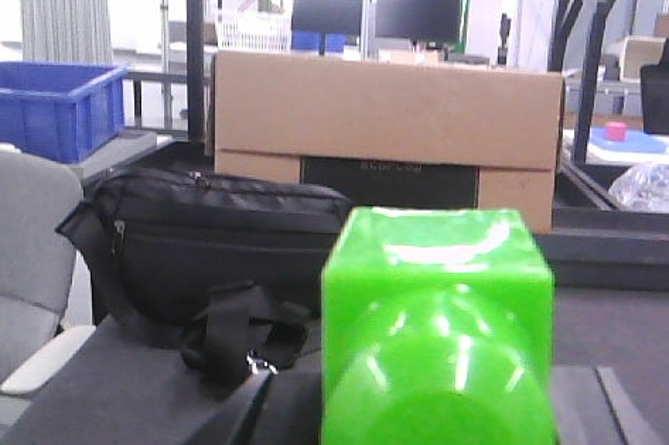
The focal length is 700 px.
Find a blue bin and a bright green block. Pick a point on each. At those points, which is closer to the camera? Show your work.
Blue bin: pixel (48, 106), depth ≈ 143.6 cm
Bright green block: pixel (437, 332), depth ≈ 8.4 cm
Depths: 8.4 < 143.6
Closer: bright green block
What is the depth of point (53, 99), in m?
1.431
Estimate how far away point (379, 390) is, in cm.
8.1
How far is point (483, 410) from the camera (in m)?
0.080
